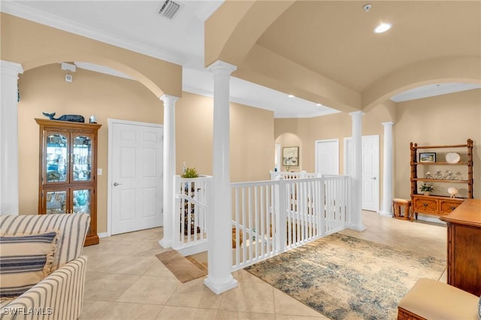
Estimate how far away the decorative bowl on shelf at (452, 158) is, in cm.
456.2
